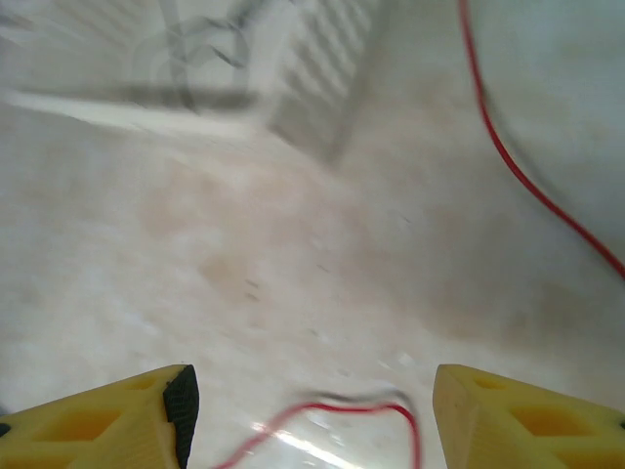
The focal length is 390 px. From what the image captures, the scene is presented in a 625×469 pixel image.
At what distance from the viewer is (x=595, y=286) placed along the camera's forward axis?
167mm

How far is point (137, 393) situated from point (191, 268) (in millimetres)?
206

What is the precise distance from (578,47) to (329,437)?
237 millimetres

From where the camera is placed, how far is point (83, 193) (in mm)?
355

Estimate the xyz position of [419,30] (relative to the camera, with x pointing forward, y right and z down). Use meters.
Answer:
(0.232, 0.065, -0.126)

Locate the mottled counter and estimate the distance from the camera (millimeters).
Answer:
[244, 244], 258 millimeters

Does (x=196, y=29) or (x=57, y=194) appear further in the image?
(x=57, y=194)

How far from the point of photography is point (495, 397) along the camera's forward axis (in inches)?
2.85

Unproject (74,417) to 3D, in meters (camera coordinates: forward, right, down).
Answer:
(0.071, -0.044, 0.033)

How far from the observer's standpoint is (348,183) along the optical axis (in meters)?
0.232

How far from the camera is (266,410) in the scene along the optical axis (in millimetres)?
225

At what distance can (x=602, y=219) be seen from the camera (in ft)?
0.560

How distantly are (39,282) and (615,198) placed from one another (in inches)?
17.23

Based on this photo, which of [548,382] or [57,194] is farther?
[57,194]

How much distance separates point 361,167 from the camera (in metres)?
0.230

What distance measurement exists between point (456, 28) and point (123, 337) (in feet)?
1.015

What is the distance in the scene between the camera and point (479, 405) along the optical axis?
0.069 metres
